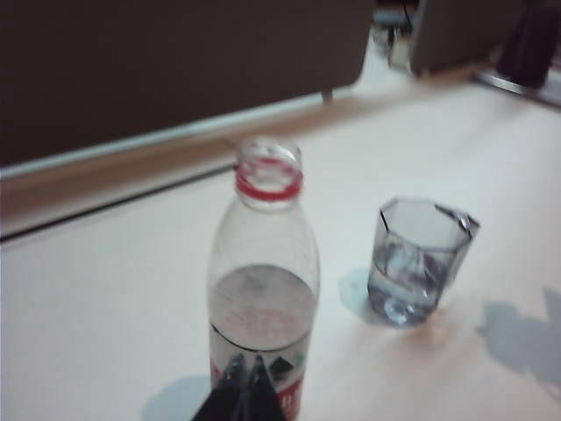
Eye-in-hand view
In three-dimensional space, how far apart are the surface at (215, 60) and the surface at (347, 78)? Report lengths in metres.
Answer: distance from the surface at (215, 60) to the surface at (347, 78) is roughly 0.367 metres
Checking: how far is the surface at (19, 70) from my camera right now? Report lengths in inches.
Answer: Measured from the camera, the surface at (19, 70) is 18.7 inches away.
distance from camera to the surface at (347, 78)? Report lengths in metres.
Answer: The camera is separated from the surface at (347, 78) by 0.907 metres.
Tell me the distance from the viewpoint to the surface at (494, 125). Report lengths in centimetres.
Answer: Measured from the camera, the surface at (494, 125) is 88.1 centimetres away.
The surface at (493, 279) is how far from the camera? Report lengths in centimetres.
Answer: From the viewpoint of this photo, the surface at (493, 279) is 46.5 centimetres away.
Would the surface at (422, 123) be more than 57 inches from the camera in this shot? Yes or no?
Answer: no
